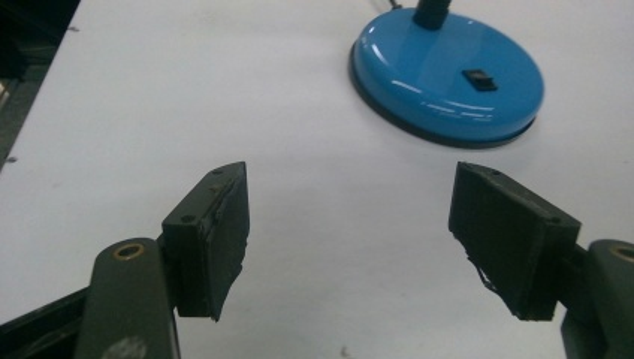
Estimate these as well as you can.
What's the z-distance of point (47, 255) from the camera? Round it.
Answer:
5 inches
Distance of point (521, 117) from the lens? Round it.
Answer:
8 inches
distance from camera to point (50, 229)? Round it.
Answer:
6 inches
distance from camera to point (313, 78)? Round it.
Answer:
9 inches
